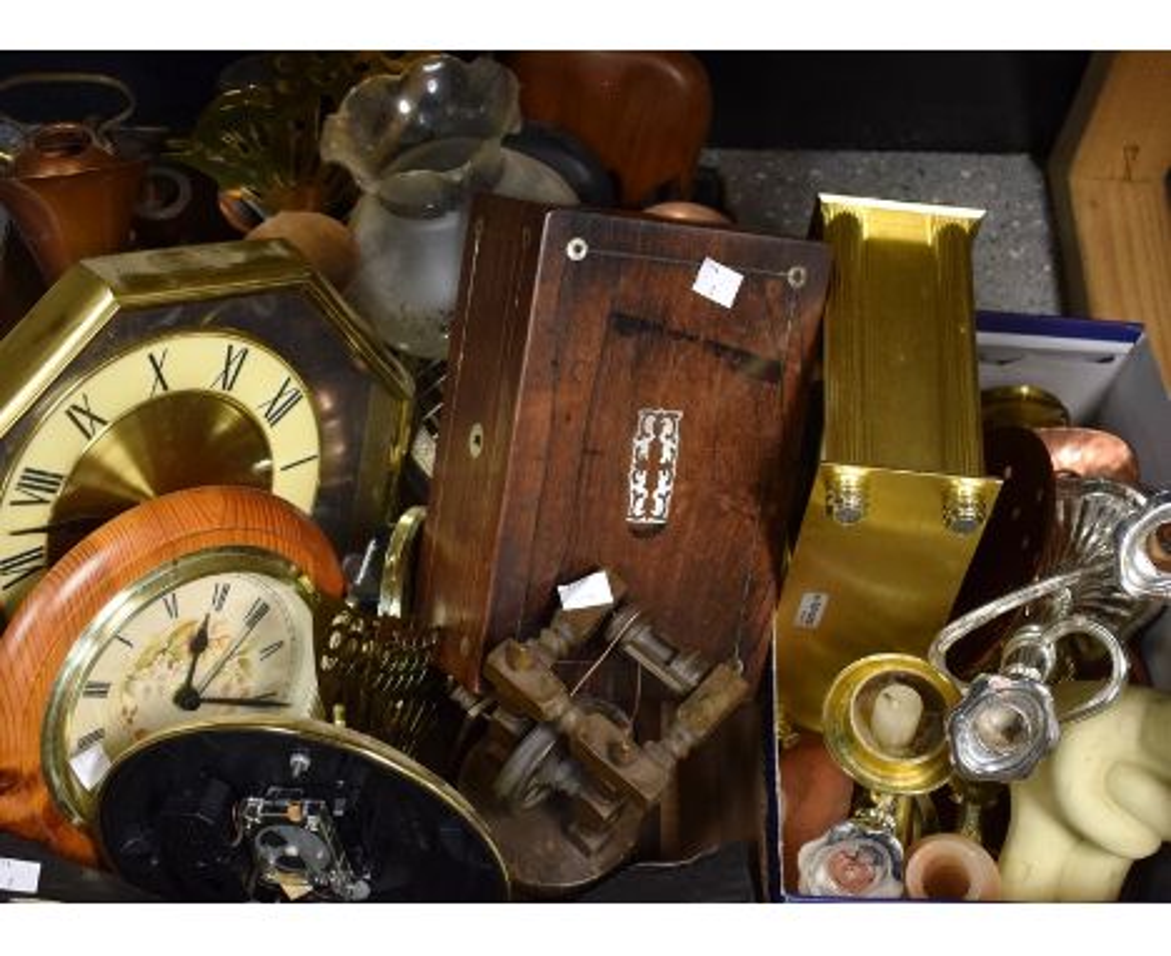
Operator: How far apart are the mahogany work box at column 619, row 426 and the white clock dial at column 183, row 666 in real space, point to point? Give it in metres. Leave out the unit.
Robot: 0.245
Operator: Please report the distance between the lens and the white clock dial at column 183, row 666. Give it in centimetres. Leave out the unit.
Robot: 113.1
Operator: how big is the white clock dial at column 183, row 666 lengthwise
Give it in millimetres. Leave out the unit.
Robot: 146
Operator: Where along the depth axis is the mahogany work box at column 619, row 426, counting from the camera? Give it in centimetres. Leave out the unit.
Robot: 112.1
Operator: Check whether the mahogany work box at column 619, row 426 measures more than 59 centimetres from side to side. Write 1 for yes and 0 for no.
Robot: 0
